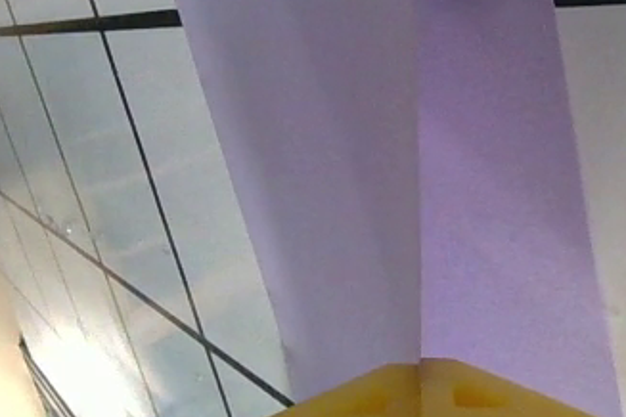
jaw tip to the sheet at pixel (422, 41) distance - 0.046 meters
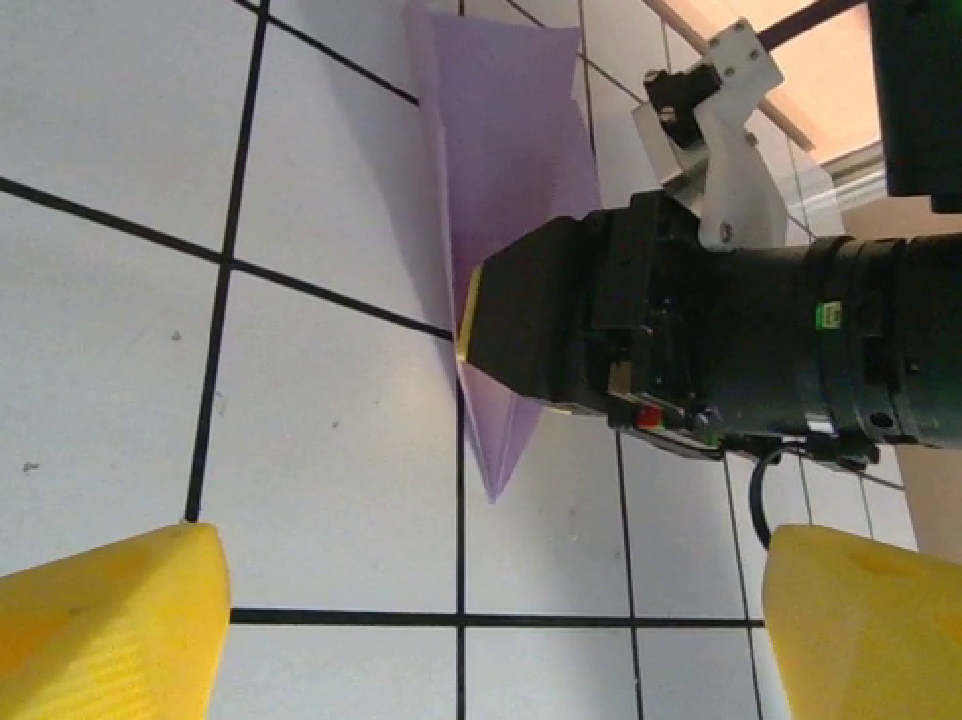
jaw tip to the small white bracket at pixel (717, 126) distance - 0.193 meters
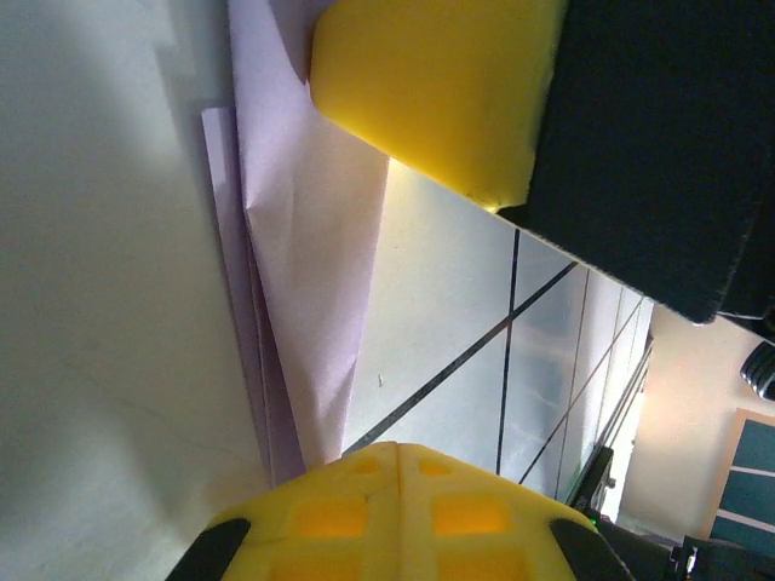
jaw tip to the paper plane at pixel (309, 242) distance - 0.046 meters
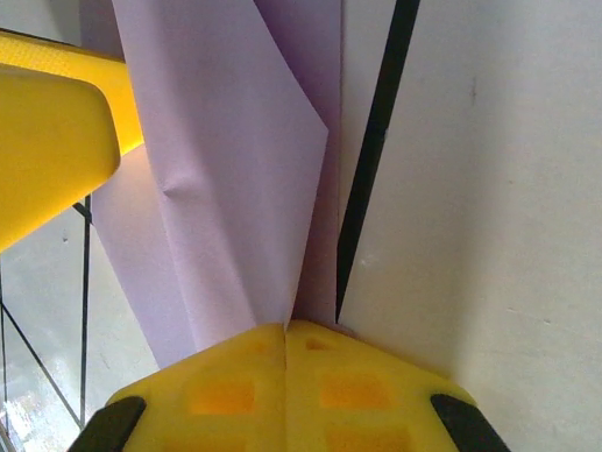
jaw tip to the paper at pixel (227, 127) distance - 0.046 meters
